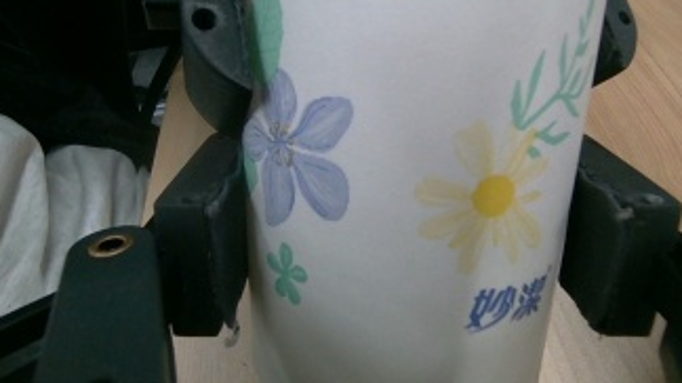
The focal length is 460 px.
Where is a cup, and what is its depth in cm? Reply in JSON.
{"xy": [407, 121], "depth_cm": 5.7}
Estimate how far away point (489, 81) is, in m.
0.056
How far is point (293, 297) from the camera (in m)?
0.069
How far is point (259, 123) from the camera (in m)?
0.066
